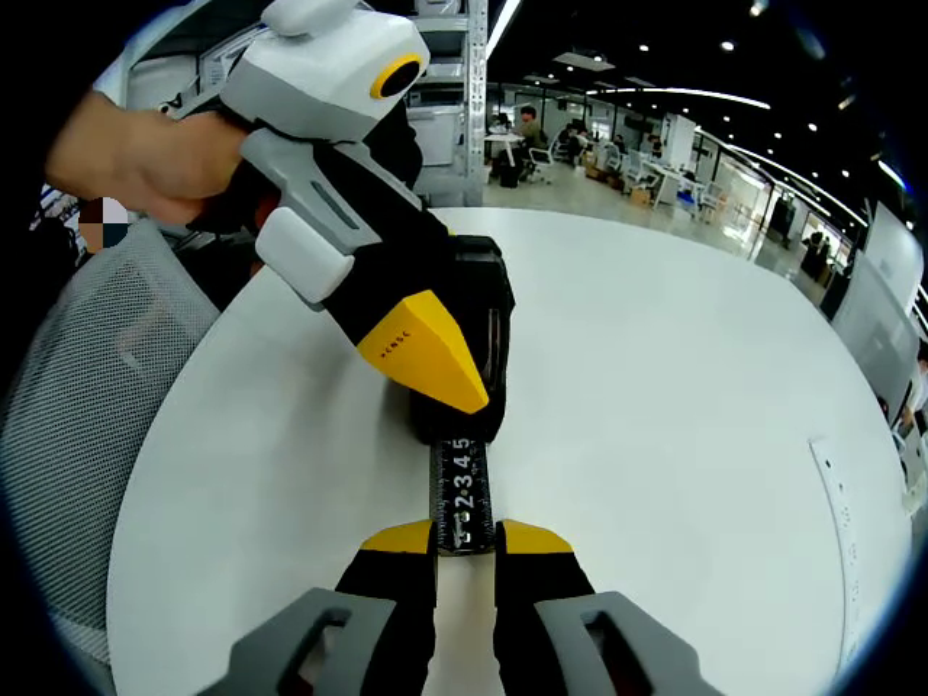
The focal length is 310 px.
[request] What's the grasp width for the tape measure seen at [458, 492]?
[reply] Around 2.4 centimeters, I'd say.
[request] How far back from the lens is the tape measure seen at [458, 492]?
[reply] Maybe 12.1 centimeters.
